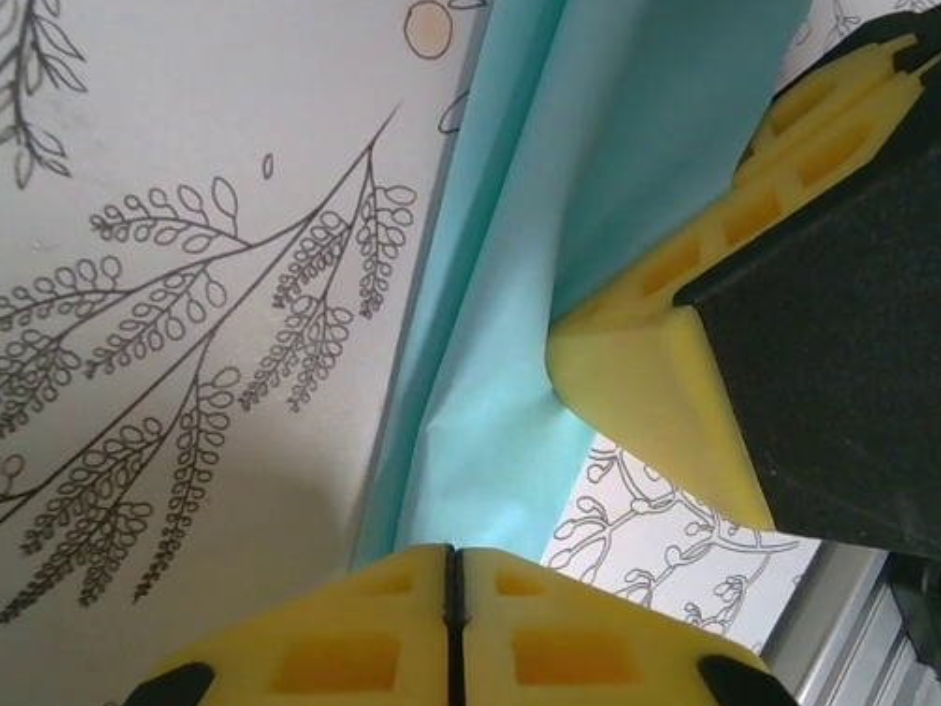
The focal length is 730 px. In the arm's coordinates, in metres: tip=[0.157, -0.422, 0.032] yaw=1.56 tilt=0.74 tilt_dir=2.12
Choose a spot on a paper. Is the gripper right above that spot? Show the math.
Paper: at (111, 386)
Going straight down, the gripper lands at: (399, 550)
Offset right in the image ≈ -0.036 m
Offset up in the image ≈ 0.028 m
Image right, in the arm's axes = (cos(yaw), sin(yaw)) = (cos(1.56), sin(1.56)) = (0.011, 1.000)
Image up, in the arm's axes = (-sin(yaw), cos(yaw)) = (-1.000, 0.011)
Move = offset right · image right + offset up · image up = -0.036 · (0.011, 1.000) + 0.028 · (-1.000, 0.011) = (-0.028, -0.036) m
Target = tip + move = (0.157, -0.422) + (-0.028, -0.036) = (0.129, -0.458) m
Length of the move = √((-0.028)² + (-0.036)²) = 0.046 m
Lined up (within 0.02 m)? 0.046 ≥ 0.02, so no
